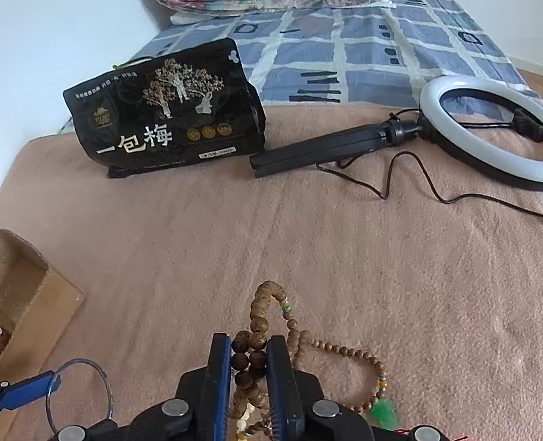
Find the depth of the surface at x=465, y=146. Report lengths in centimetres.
34.3 centimetres, roughly.

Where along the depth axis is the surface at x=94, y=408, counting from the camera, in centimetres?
23.8 centimetres or so.

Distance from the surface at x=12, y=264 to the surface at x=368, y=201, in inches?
I'd say 18.1 inches.

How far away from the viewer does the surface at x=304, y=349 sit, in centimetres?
Roughly 25.3 centimetres.

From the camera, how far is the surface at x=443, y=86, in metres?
Roughly 0.439 metres from the viewpoint.

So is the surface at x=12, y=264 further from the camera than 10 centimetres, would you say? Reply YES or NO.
YES

